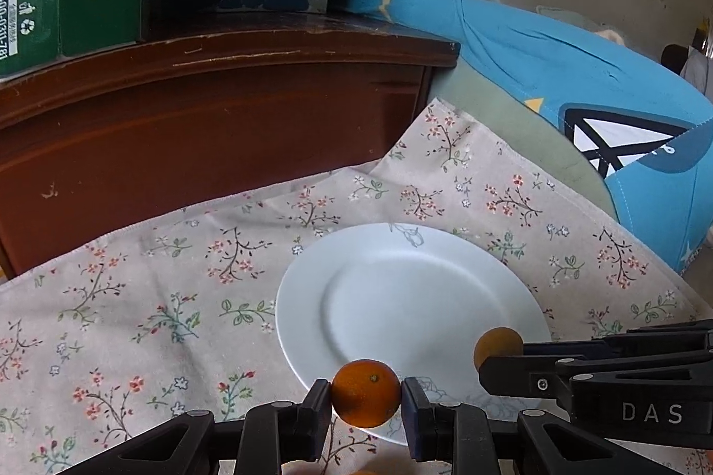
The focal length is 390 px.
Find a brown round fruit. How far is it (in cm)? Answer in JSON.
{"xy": [367, 393], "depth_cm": 14.0}
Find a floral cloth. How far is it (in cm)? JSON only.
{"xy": [152, 321], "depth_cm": 23.7}
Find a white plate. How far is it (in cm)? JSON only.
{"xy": [404, 296], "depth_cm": 29.2}
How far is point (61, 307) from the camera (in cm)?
22.6
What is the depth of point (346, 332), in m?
0.260
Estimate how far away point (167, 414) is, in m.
0.195
